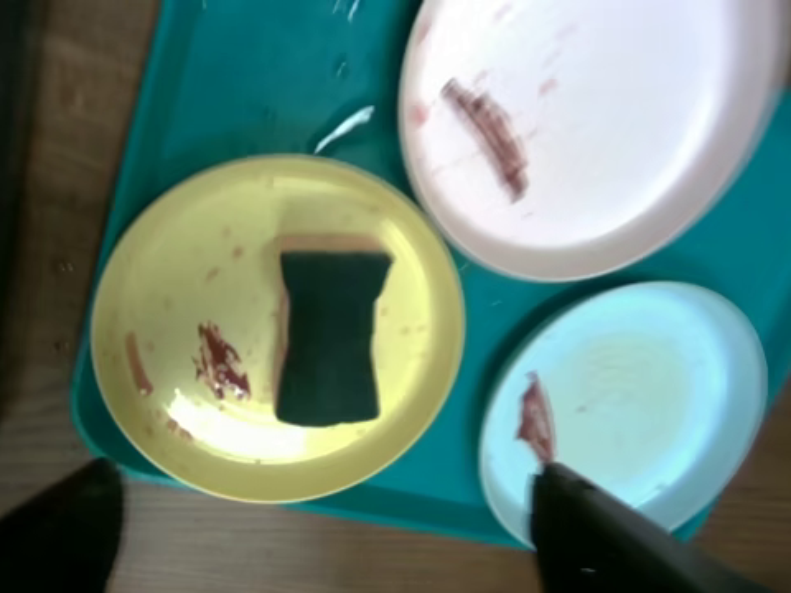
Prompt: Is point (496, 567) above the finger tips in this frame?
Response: no

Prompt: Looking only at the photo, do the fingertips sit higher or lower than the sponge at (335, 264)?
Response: lower

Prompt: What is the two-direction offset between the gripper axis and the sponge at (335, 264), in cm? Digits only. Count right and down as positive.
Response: [+0.4, +2.4]

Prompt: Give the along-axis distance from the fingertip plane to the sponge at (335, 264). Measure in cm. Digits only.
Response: 16.3

